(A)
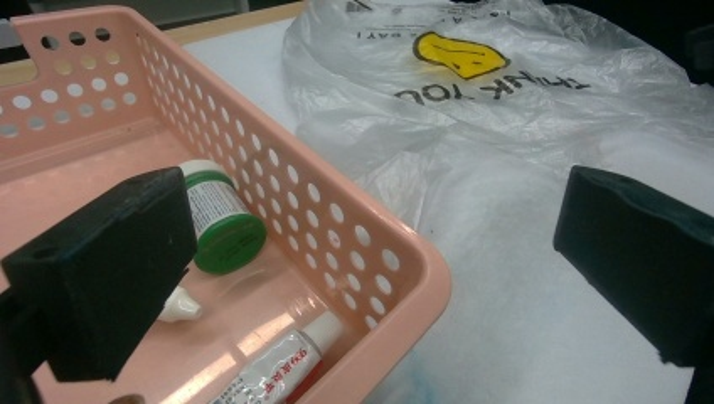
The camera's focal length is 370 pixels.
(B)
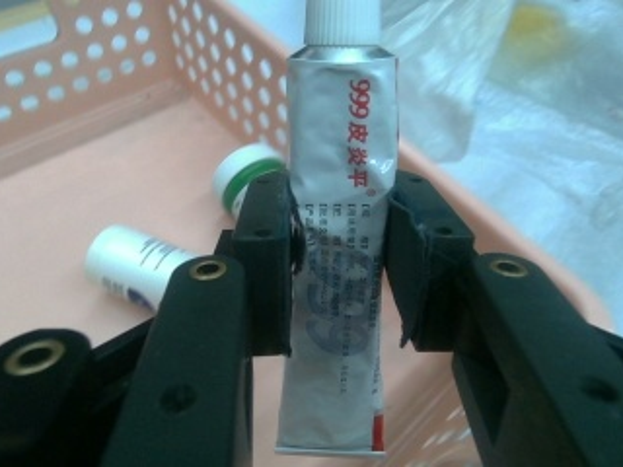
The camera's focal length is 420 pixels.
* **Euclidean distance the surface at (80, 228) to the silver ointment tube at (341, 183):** 0.185 meters
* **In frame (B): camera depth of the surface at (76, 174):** 0.244 meters
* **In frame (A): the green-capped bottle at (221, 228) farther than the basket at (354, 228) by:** 0.035 meters
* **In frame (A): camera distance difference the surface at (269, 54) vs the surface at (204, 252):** 0.212 meters
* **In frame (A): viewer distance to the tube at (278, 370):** 0.152 meters
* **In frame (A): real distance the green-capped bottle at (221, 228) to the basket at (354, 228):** 0.074 meters
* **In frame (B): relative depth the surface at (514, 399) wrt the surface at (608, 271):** -0.178 meters
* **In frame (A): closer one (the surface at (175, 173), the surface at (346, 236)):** the surface at (175, 173)
